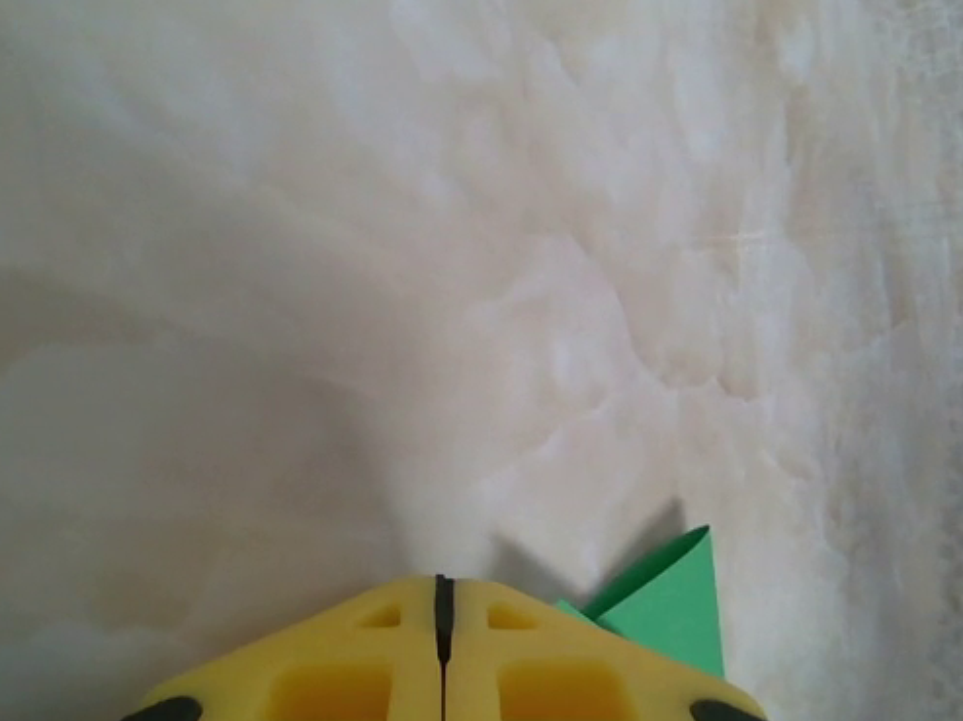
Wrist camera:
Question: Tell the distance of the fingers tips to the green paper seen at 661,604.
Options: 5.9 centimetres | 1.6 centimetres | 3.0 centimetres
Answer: 5.9 centimetres

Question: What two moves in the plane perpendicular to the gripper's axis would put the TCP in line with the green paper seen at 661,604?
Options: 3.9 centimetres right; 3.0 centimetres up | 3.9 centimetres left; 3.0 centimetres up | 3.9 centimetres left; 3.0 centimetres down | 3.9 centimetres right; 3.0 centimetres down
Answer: 3.9 centimetres right; 3.0 centimetres down

